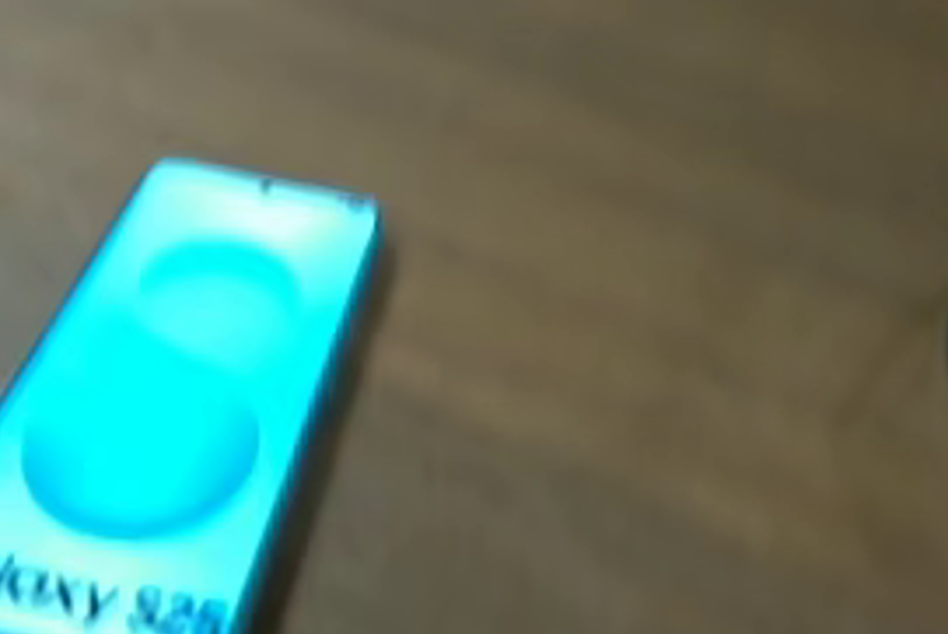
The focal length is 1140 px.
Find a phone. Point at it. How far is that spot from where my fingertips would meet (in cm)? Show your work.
Where the fingertips would meet: at (462, 592), depth ≈ 9.5 cm
Phone: at (99, 523), depth ≈ 23.0 cm
Ahead = object depth − fingertip depth = 23.0 − 9.5 = 13.5 cm
Right of the fingertips ≈ -7.4 cm
Down from the fingertips ≈ 3.6 cm
Total distance = √(ahead² + right² + down²) = √(13.5² + (-7.4)² + 3.6²) = 15.8 cm
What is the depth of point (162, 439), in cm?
24.8
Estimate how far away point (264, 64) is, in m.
0.384
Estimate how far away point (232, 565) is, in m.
0.226
